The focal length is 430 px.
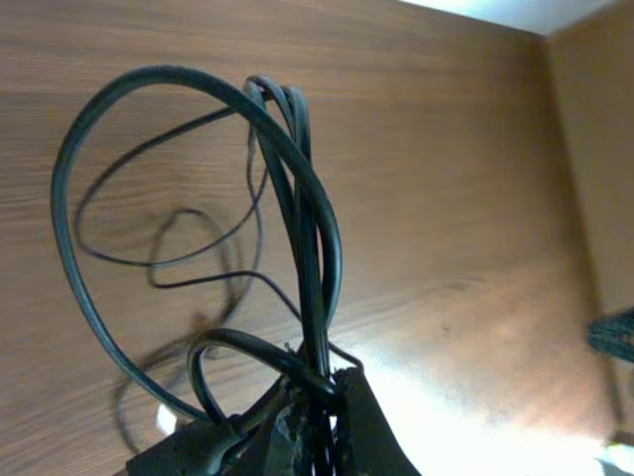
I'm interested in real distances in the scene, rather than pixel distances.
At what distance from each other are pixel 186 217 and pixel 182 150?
0.209 feet

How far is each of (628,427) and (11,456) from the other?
1018 mm

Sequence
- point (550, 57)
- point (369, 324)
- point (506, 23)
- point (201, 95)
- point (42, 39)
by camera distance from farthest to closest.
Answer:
point (550, 57) > point (506, 23) > point (369, 324) > point (201, 95) > point (42, 39)

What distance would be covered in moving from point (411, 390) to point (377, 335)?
88mm

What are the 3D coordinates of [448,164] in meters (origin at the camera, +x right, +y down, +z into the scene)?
(0.193, -0.108, 0.621)

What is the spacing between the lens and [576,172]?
0.841 m

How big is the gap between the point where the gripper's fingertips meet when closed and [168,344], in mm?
313

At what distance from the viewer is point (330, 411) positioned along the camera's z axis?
0.260 feet

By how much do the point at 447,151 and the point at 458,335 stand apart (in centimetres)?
26.4

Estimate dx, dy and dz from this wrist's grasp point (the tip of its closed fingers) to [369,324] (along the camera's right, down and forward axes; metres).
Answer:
(0.058, 0.067, 0.403)

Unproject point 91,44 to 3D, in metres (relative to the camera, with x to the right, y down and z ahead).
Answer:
(-0.193, -0.166, 0.373)

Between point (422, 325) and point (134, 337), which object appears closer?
point (134, 337)

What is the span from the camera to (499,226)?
0.673 metres

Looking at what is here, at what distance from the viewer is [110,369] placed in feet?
1.136

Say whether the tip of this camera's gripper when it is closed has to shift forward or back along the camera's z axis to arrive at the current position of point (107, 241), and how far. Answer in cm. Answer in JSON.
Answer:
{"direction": "forward", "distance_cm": 26.4}

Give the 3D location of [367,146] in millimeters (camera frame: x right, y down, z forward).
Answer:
(64, -115, 537)

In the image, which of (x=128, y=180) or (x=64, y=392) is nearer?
(x=64, y=392)

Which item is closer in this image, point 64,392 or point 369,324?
point 64,392

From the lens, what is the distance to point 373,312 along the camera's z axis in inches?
19.85

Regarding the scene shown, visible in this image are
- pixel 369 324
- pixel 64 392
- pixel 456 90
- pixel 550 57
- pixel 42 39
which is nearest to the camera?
pixel 64 392

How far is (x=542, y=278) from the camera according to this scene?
72.6cm

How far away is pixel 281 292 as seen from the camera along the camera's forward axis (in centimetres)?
43.9

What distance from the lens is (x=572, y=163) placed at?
0.846 metres

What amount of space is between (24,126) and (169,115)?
0.372ft

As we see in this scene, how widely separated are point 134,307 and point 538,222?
0.668m

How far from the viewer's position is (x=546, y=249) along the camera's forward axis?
747mm

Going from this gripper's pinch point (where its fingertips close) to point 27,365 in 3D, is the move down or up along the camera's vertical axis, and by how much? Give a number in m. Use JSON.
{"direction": "down", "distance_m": 0.059}
